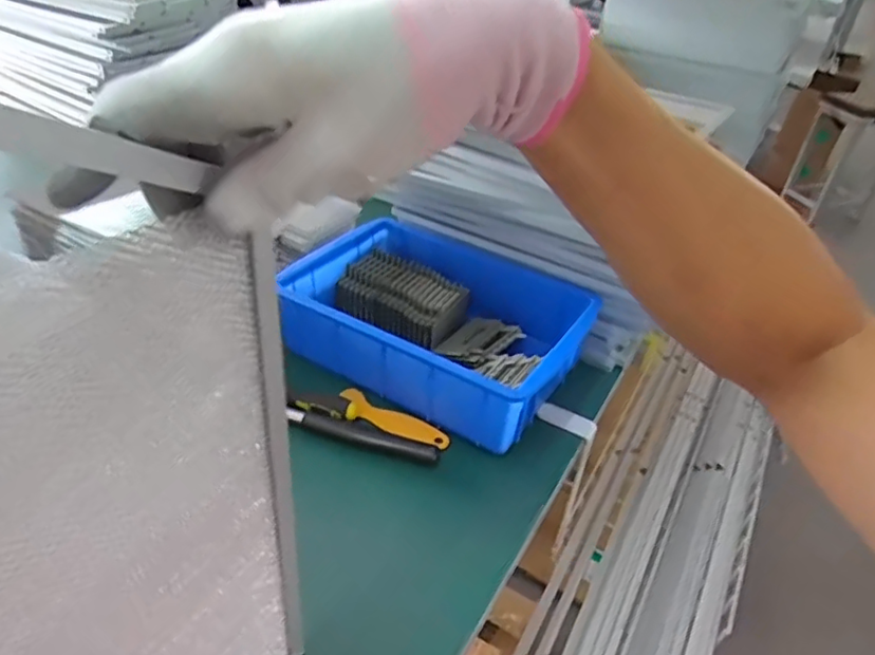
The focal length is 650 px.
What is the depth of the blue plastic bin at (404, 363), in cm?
70.2
